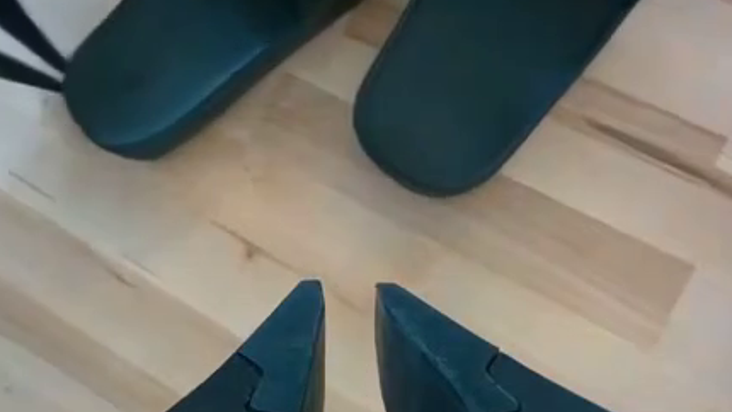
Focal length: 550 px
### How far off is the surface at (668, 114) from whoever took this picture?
0.273 meters

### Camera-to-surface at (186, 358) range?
0.284 meters

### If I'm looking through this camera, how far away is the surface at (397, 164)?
0.262 meters

